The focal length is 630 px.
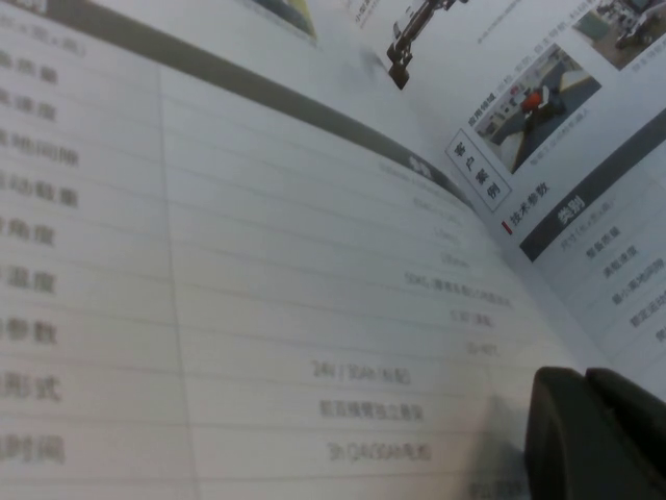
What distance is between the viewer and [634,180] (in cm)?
18.4

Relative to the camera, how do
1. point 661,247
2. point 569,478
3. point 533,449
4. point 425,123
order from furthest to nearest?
point 425,123
point 661,247
point 533,449
point 569,478

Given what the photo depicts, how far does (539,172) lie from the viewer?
206 mm

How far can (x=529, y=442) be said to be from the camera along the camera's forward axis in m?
0.110

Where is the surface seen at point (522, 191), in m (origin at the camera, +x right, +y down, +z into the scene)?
(0.064, -0.022, 0.209)

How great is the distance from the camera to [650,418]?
0.297 ft

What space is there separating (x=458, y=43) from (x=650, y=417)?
18.3 centimetres

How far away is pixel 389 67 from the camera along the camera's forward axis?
0.266 meters

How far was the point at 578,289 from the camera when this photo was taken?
19.0cm

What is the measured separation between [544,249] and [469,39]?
8.9 centimetres

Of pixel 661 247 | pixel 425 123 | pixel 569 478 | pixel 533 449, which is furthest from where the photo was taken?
pixel 425 123

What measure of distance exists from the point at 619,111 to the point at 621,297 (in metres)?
0.057

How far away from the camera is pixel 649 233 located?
0.178 metres

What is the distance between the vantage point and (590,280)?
7.39 inches

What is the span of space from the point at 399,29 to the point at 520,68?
6.7 cm

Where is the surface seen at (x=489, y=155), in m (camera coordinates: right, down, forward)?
(0.057, -0.036, 0.221)

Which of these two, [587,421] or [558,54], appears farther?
[558,54]

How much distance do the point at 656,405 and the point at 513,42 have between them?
0.163 meters

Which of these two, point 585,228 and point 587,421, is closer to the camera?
point 587,421

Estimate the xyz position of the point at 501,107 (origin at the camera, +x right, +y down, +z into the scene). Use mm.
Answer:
(60, -53, 221)

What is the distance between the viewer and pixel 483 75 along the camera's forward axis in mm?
229

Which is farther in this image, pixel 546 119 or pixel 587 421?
pixel 546 119
